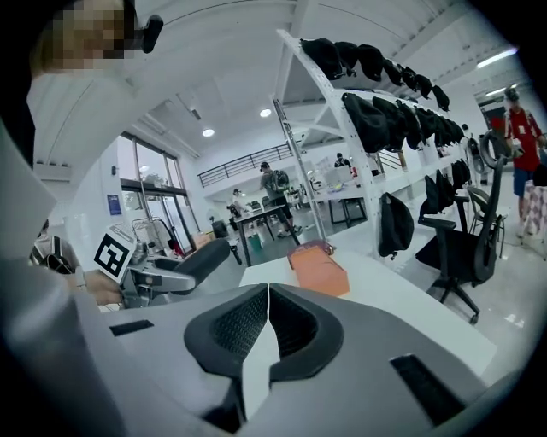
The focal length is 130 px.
Order the surface at x=261, y=328 and the surface at x=241, y=183 by distance to the camera: which is closest?
surface at x=261, y=328
From this vantage point, how far off is the surface at x=264, y=243 in m?
2.81
How far is the surface at x=219, y=279 from where the picture was taken in m?
1.80
Which object, the surface at x=208, y=282 or the surface at x=337, y=114, has more distance to the camera?
surface at x=208, y=282
